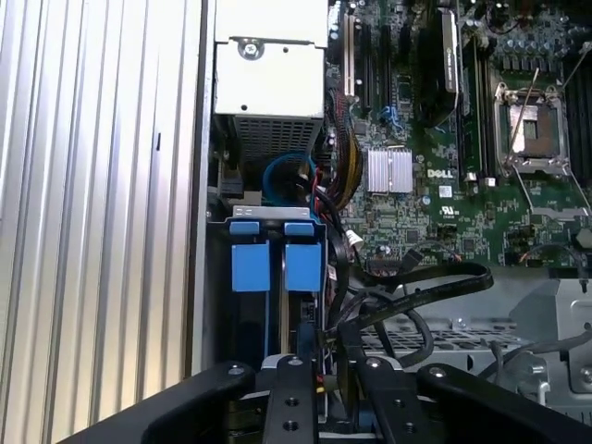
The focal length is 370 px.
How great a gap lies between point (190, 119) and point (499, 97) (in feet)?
1.05

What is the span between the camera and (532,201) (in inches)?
14.61

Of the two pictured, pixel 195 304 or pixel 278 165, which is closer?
pixel 195 304

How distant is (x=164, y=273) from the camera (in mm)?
354

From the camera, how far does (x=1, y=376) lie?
0.33m

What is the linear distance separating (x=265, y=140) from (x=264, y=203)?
48 millimetres

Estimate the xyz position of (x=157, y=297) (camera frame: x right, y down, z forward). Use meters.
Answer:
(-0.134, 0.069, 0.351)

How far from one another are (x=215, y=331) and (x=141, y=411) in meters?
0.18

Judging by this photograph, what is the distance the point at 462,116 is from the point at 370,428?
0.35m

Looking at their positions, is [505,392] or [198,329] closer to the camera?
[505,392]

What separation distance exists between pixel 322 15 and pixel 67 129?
11.17 inches

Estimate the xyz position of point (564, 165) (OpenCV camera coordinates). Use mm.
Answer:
(276, -63, 373)

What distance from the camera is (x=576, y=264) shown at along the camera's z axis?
0.37 m

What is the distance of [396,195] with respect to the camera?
35.8 cm

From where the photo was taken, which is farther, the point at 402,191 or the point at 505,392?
the point at 402,191

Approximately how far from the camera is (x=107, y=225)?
1.158 ft

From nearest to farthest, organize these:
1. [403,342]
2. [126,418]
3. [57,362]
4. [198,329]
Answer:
[126,418] → [198,329] → [403,342] → [57,362]

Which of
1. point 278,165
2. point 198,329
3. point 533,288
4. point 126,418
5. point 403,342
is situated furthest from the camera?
point 533,288

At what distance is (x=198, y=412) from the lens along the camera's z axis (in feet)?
0.30

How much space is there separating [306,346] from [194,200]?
0.335 feet

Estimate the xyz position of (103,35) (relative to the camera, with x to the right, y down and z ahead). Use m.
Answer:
(-0.200, -0.197, 0.374)

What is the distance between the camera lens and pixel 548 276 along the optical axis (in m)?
0.37

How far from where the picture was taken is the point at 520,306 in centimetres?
31.6
